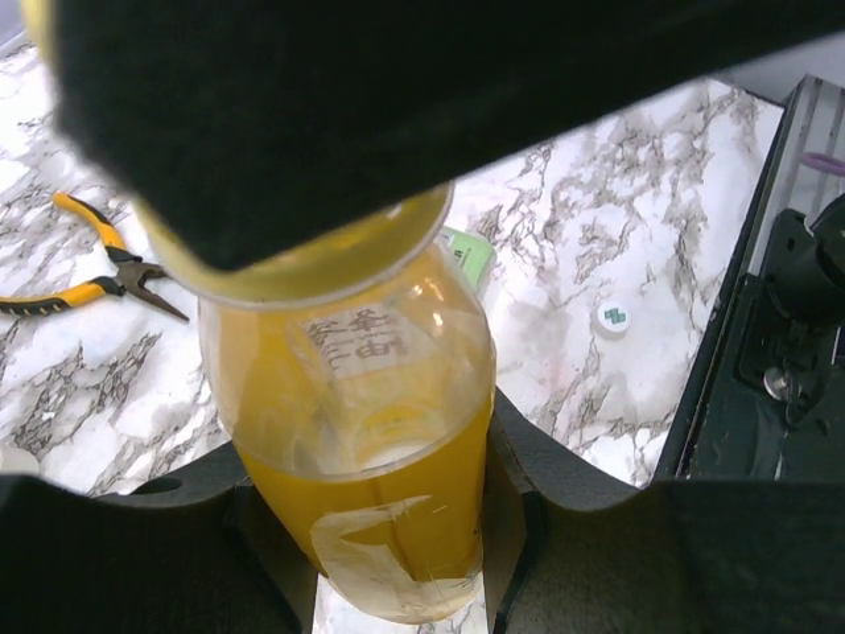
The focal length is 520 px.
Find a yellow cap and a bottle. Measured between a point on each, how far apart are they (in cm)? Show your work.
Yellow cap: pixel (357, 256), depth: about 5.7 cm
Bottle: pixel (350, 355), depth: about 7.0 cm
Offset across the image: about 1.2 cm
Depth offset = 7.0 - 5.7 = 1.3 cm
Total distance = sqrt(offset across the image^2 + depth offset^2) = sqrt(1.2^2 + 1.3^2) = 1.8 cm
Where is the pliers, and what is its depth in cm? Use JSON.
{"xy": [134, 271], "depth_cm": 40.6}
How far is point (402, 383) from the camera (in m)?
0.075
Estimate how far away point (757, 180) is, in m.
0.521
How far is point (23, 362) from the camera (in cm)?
37.9
